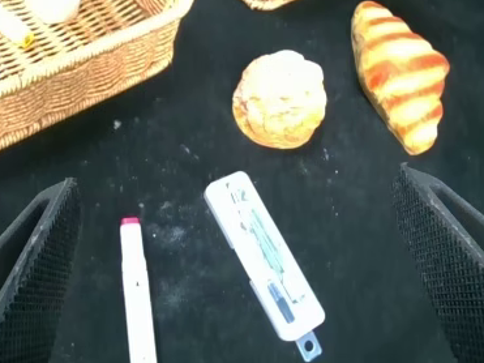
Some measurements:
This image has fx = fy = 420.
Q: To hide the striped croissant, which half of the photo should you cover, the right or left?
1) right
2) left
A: 1
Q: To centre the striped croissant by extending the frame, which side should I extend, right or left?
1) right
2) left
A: 1
